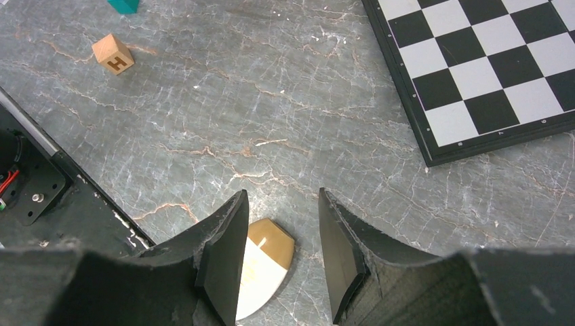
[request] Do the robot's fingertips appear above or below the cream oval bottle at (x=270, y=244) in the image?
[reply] Above
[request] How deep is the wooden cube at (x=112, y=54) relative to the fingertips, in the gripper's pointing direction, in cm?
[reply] 23.8
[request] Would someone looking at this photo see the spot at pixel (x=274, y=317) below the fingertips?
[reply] Yes
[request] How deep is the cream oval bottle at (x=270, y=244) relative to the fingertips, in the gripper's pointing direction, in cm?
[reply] 2.8
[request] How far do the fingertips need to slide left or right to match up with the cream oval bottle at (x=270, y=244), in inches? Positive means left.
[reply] 0.5
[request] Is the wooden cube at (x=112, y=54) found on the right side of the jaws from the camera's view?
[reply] No
